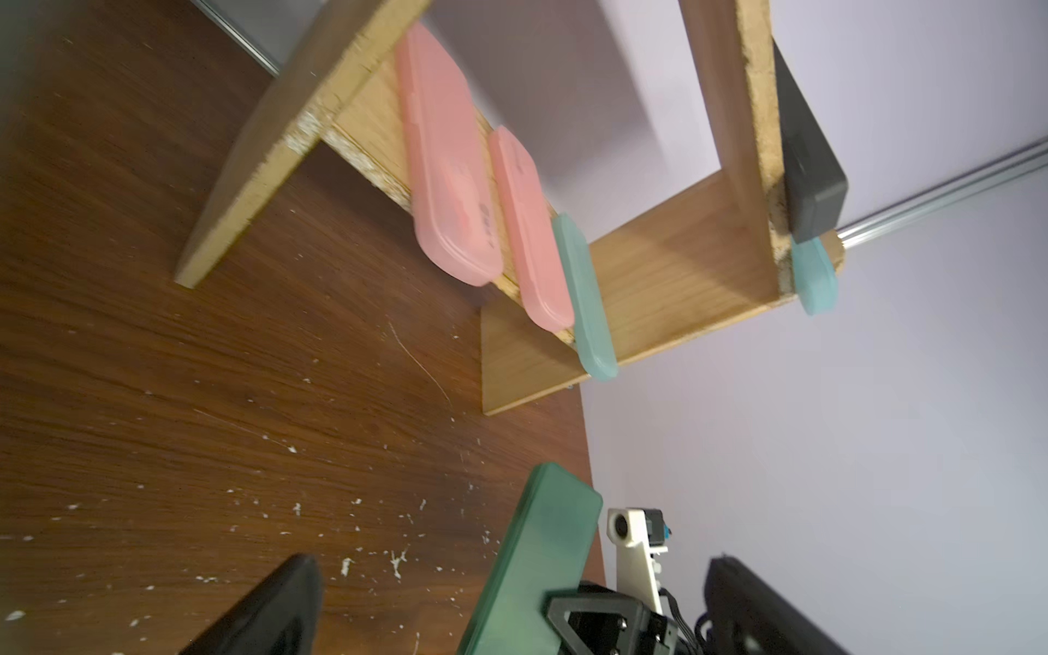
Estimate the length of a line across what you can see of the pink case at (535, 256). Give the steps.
True size ≈ 21.6 cm
Opposite edges: (504, 127), (553, 331)
Size in pixels = √((553 − 504)² + (331 − 127)²) = 210 px
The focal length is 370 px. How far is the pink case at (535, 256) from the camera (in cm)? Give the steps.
Distance = focal length × true size / size in pixels = 370 × 21.6 / 210 = 38.1 cm
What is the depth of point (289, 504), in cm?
32.2
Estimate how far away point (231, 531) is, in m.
0.284
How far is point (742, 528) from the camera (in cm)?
68.3
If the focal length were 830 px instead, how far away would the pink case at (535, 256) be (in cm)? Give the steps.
Distance = focal length × true size / size in pixels = 830 × 21.6 / 210 = 85.4 cm
